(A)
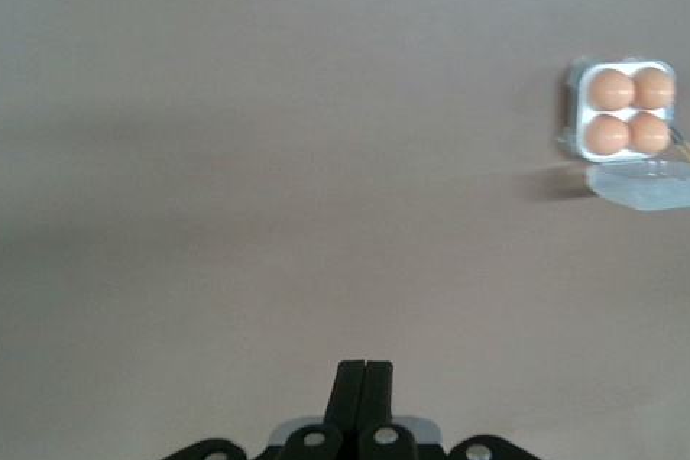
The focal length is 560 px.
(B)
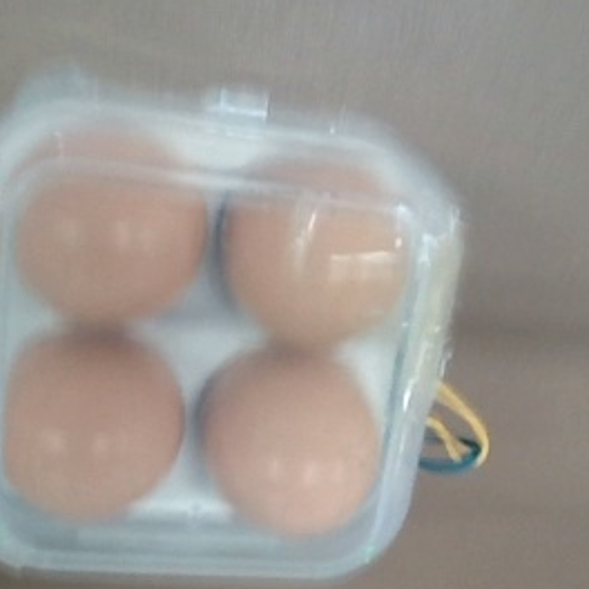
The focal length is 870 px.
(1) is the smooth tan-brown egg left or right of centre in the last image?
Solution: left
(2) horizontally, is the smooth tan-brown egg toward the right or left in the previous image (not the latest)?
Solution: right
